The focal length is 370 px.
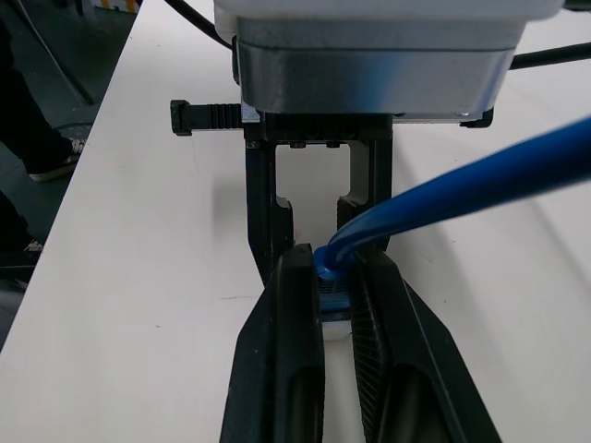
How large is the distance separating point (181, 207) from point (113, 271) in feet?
0.14

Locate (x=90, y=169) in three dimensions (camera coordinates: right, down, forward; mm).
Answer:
(-103, -29, 184)

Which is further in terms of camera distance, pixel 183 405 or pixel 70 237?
pixel 70 237

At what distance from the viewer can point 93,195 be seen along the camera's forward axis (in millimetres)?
175

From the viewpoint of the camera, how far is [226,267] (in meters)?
0.15

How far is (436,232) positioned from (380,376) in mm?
120

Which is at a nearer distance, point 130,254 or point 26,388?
point 26,388

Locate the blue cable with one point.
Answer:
[461, 181]

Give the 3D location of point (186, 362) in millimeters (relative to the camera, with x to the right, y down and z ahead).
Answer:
(-39, 50, 133)

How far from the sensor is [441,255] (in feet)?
0.53

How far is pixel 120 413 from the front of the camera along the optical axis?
12.4 cm

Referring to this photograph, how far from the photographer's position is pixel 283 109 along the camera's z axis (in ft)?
0.21

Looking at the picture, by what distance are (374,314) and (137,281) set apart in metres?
0.12

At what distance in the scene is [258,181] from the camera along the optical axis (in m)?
0.12

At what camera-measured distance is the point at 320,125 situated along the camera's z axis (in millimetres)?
107

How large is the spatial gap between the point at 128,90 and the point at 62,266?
0.12 meters

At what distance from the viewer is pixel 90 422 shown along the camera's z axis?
0.12 m

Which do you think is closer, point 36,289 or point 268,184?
point 268,184
